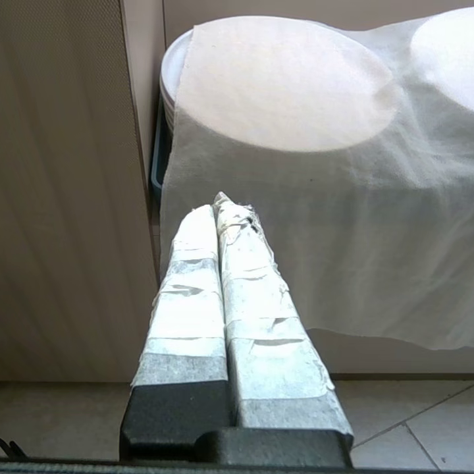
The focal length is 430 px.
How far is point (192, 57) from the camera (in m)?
0.443
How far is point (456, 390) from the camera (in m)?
0.693
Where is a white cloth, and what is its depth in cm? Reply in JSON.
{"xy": [426, 201], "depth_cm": 37.2}
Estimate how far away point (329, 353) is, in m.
0.618
